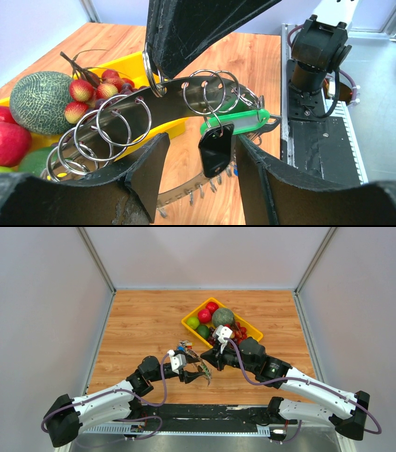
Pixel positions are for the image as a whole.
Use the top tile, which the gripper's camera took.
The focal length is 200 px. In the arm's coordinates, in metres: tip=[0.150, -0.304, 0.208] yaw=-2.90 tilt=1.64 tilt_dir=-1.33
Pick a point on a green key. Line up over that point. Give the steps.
Green key: at (247, 121)
Spot straight below the gripper: (199, 138)
Error right in the picture ≈ 0.033 m
Error up in the picture ≈ -0.003 m
Picture right, in the arm's axes = (cos(yaw), sin(yaw)) = (cos(-2.90), sin(-2.90)) = (-0.971, -0.239)
Picture up, in the arm's axes = (-sin(yaw), cos(yaw)) = (0.239, -0.971)
Move = error right × picture right + error up × picture up = 0.033 × (-0.971, -0.239) + (-0.003) × (0.239, -0.971) = (-0.033, -0.005) m
Target = tip + move = (0.150, -0.304) + (-0.033, -0.005) = (0.117, -0.309) m
Distance to move = √((-0.033)² + (-0.005)²) = 0.033 m
Lined up before moving (within 0.02 m)? 0.033 ≥ 0.02, so no
